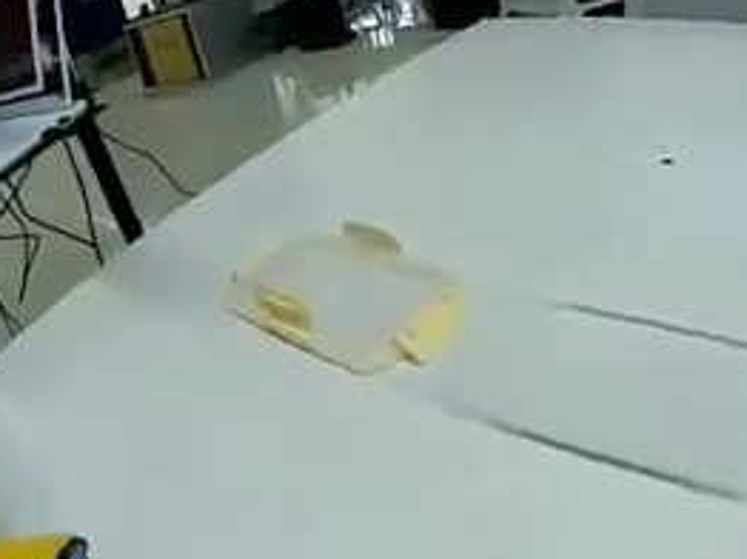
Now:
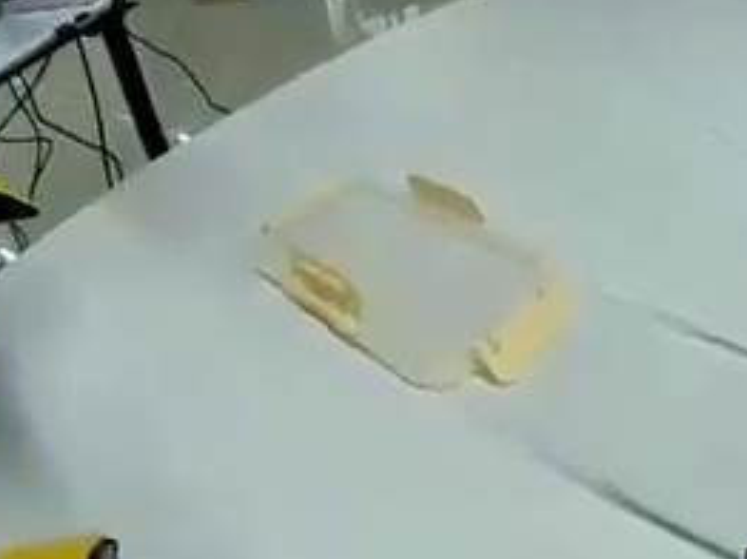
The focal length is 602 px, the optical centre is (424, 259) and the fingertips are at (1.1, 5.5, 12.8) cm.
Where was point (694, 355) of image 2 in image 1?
[572, 323]
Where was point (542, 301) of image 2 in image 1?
[448, 302]
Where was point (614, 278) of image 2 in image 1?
[508, 278]
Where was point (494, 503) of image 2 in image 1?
[418, 444]
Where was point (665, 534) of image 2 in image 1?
[564, 454]
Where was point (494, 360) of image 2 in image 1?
[413, 346]
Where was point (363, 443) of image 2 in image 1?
[315, 416]
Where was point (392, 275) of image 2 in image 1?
[332, 296]
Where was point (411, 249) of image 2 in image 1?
[348, 277]
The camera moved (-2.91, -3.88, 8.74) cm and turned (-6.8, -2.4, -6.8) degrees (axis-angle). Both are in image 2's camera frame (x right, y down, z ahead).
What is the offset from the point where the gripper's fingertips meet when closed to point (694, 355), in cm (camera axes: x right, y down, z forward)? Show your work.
Same point in image 1: (572, 323)
Lens distortion: too large to triangulate
Depth ≈ 27.7 cm
Right of the camera ≈ 13.5 cm
Down from the camera ≈ 4.8 cm
From the fingertips = (right, down, depth) - fingertips = (13.5, 4.8, 27.7) - (1.1, 5.5, 12.8) = (12.4, -0.7, 14.9) cm
Would the fingertips close on that exact spot? no
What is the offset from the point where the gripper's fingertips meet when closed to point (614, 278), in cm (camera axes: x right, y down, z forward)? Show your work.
Same point in image 1: (508, 278)
Lens distortion: too large to triangulate
Depth ≈ 32.9 cm
Right of the camera ≈ 10.8 cm
Down from the camera ≈ 1.1 cm
From the fingertips = (right, down, depth) - fingertips = (10.8, 1.1, 32.9) - (1.1, 5.5, 12.8) = (9.7, -4.4, 20.1) cm
Would the fingertips close on that exact spot? no
